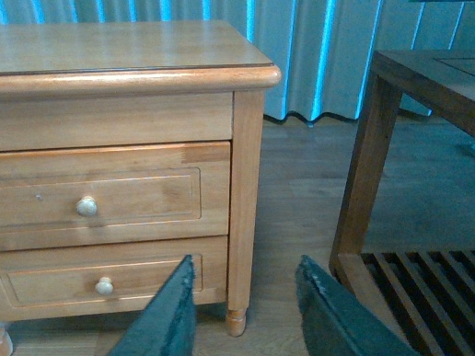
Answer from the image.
<question>Left or right: where is the round knob at 86,206 relative to the jaws? Reply in plain English.</question>
<answer>Easy: left.</answer>
<question>how far do I still have to push forward to be even with the round knob at 86,206
Give it in metres. Reply in plain English.</question>
<answer>Estimated 0.303 metres.</answer>
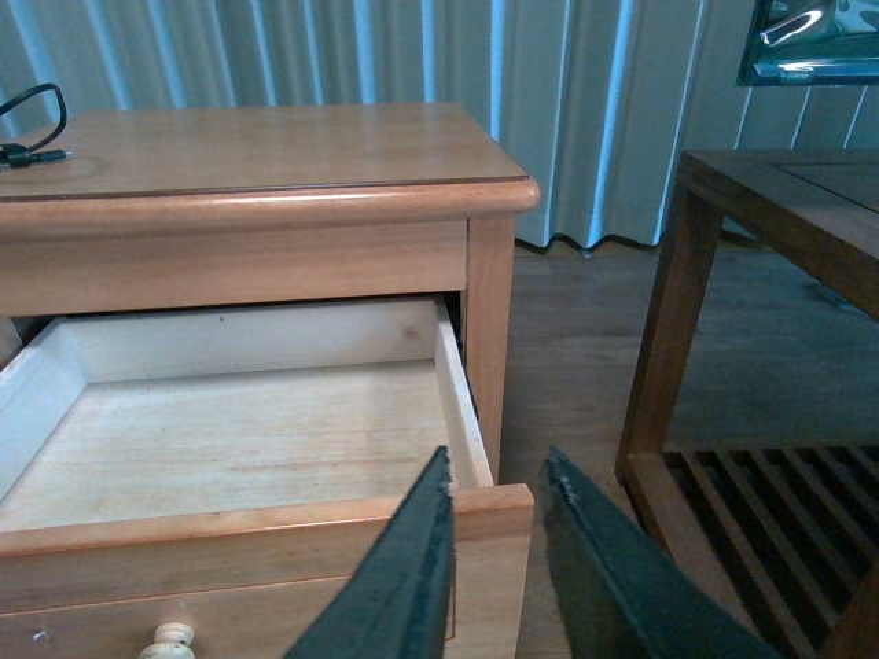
<question>Left or right: where is the round knob at 172,637 relative to the jaws? Reply in plain English.</question>
<answer>Easy: left.</answer>
<question>how far do I still have to push forward to be even with the round knob at 172,637
Give it in metres. Reply in plain English.</question>
<answer>Estimated 0.079 metres.</answer>
